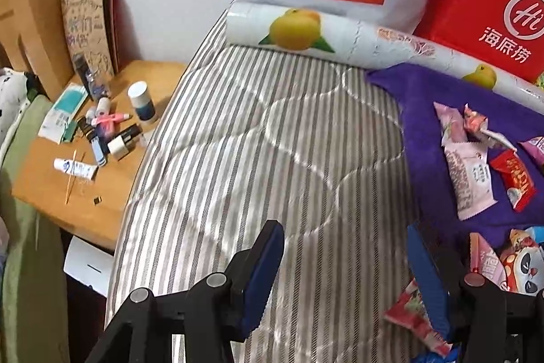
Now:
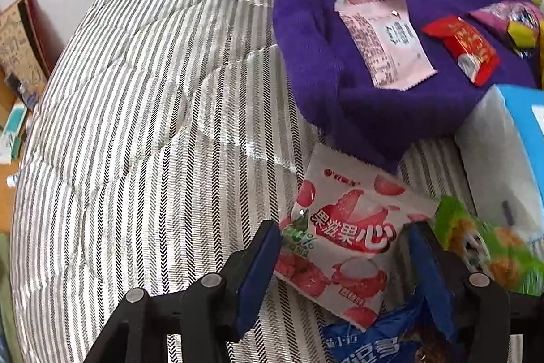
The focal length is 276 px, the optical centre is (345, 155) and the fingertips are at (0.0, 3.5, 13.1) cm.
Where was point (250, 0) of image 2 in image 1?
[371, 104]
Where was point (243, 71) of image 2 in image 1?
[374, 179]
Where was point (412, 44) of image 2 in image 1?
[486, 183]
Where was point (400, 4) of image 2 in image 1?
[482, 147]
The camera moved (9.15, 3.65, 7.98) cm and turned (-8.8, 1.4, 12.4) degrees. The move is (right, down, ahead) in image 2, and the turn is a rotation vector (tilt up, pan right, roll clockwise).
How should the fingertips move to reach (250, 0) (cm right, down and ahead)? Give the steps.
In image 1: (371, 104)
Lens distortion: too large to triangulate
Depth by eye ≈ 21.5 cm
Right of the camera ≈ -8.8 cm
Down from the camera ≈ -14.4 cm
From the fingertips = (right, down, depth) - fingertips = (-8.8, -14.4, 21.5) - (0.0, 3.5, 13.1) = (-8.8, -17.9, 8.4) cm
If I closed now, would that point be between the fingertips? no
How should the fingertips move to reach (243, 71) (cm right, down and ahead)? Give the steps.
In image 1: (374, 179)
Lens distortion: too large to triangulate
Depth by eye ≈ 17.6 cm
Right of the camera ≈ -7.0 cm
Down from the camera ≈ -5.9 cm
From the fingertips = (right, down, depth) - fingertips = (-7.0, -5.9, 17.6) - (0.0, 3.5, 13.1) = (-7.0, -9.4, 4.5) cm
If I closed now, would that point be between the fingertips? no
